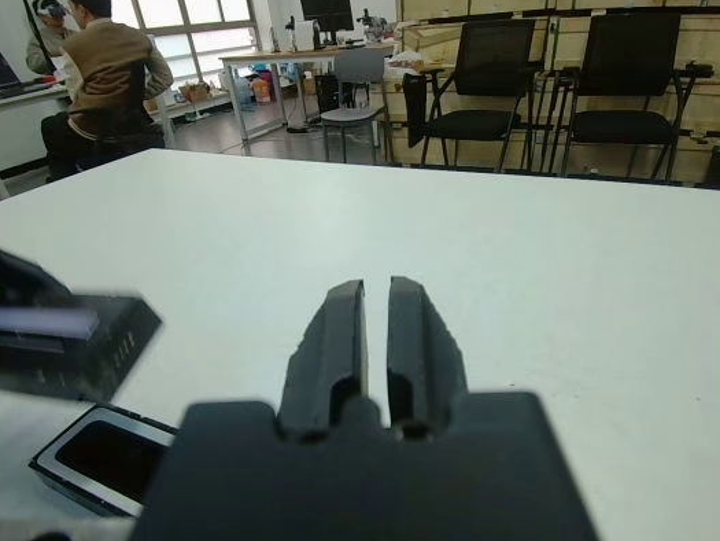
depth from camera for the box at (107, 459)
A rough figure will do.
Around 21 cm.
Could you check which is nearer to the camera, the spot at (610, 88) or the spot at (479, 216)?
The closer one is the spot at (479, 216).
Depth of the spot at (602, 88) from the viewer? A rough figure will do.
About 211 cm.
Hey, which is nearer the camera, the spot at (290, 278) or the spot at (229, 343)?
The spot at (229, 343) is closer.
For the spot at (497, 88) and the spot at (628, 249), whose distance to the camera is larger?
The spot at (497, 88), it's more distant.
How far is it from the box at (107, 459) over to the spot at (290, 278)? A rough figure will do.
About 22 cm.
